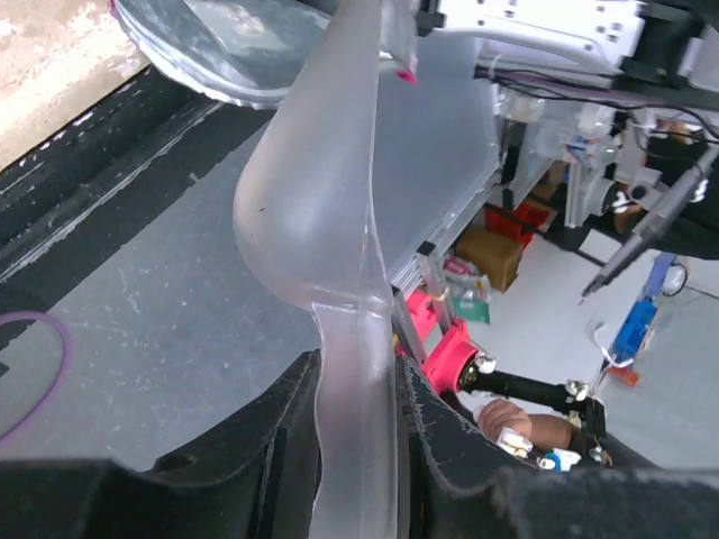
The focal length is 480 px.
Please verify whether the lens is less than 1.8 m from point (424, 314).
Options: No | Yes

Yes

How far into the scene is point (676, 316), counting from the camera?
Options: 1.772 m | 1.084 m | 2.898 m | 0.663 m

2.898 m

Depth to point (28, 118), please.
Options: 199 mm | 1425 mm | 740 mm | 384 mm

384 mm

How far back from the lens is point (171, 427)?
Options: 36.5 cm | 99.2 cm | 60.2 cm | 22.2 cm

60.2 cm

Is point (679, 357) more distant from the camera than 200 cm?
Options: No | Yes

Yes

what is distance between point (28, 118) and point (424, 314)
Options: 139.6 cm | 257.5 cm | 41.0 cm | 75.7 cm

75.7 cm

